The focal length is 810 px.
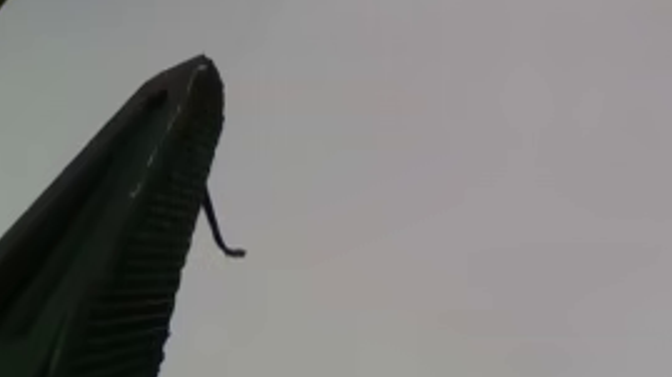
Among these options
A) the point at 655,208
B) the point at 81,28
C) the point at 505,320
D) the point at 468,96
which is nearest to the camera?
the point at 505,320

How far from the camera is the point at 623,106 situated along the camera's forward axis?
1.185ft

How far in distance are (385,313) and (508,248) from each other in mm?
55

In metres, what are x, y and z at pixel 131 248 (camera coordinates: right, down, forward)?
(-0.021, 0.006, 0.091)

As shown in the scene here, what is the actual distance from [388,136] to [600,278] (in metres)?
0.12

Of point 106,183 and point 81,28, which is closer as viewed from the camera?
point 106,183

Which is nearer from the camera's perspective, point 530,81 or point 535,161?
point 535,161

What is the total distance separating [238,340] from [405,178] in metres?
0.10

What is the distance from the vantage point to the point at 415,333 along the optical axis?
293 millimetres

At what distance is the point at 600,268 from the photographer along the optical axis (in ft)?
0.98

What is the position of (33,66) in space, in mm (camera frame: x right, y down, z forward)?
(-155, -65, 442)

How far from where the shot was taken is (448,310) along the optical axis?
297 millimetres

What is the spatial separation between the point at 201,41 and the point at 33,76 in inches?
3.34

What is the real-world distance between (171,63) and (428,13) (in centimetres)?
13.8

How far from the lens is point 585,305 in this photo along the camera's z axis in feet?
0.95

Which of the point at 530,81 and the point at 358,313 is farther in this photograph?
the point at 530,81

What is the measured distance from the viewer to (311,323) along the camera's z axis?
303 mm

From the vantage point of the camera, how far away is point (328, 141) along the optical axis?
37.0cm

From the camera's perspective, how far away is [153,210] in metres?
0.10

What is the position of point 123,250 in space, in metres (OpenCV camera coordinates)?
(-0.022, 0.006, 0.089)

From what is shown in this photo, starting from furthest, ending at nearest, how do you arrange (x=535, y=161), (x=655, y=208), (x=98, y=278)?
(x=535, y=161) → (x=655, y=208) → (x=98, y=278)

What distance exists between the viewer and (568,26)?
0.41m

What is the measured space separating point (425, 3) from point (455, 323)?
21.2 centimetres
